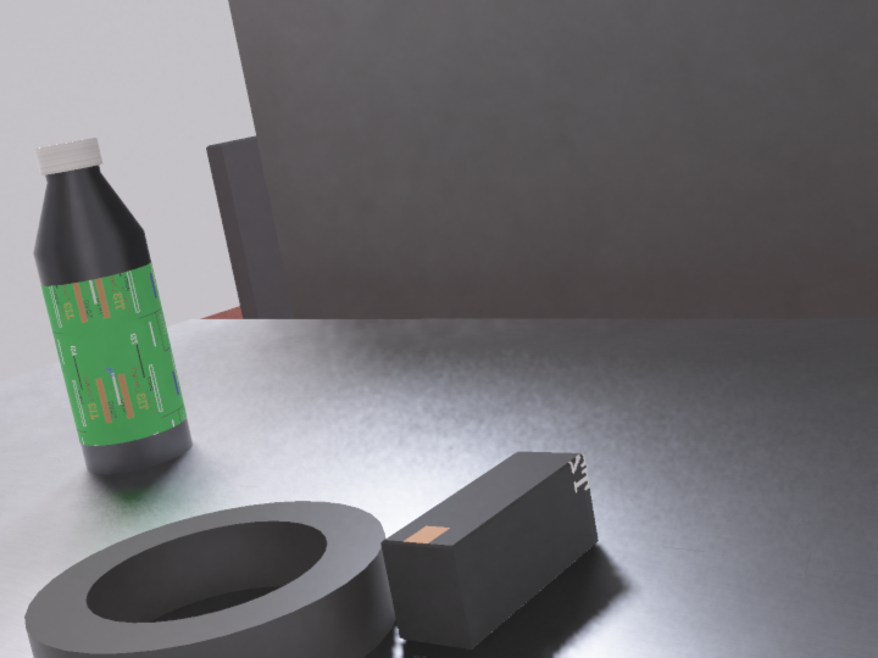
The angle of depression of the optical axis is 11°.
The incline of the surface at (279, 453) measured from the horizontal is 0°.
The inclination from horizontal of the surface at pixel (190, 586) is 90°.
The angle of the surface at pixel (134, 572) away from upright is 0°.
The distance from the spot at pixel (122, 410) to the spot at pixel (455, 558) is 0.30 m.
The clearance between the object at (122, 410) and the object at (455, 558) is 0.25 m.
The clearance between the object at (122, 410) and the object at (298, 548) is 0.18 m.
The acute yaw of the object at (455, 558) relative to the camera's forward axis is 37°.
